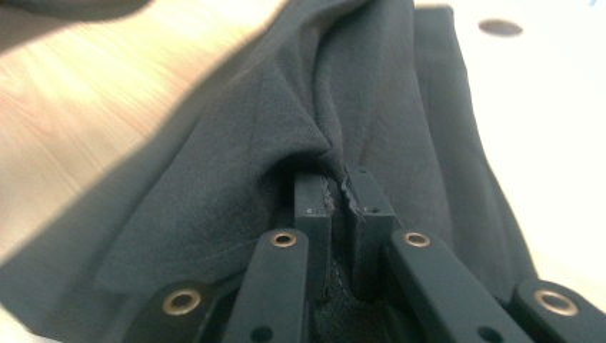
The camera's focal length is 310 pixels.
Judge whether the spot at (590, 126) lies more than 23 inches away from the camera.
No.
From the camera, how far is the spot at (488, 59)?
31.8 centimetres.
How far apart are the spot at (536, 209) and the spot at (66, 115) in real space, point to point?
42.3 centimetres.
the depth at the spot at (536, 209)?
21.8 centimetres.
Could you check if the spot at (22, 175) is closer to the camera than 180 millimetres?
No.
